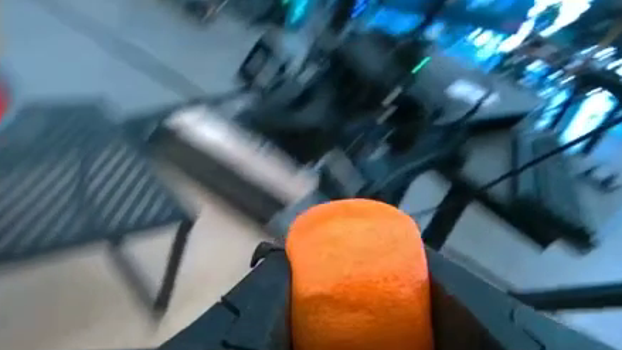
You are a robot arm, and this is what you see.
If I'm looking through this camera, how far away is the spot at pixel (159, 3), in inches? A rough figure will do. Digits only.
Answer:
175
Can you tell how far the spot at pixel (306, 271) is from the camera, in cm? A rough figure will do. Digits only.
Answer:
9
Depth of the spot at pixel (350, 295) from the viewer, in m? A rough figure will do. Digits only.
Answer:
0.08
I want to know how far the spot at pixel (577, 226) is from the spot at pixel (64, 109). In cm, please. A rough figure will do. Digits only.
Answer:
84
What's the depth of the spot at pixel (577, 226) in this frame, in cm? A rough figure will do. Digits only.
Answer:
83
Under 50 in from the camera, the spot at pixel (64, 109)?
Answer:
yes
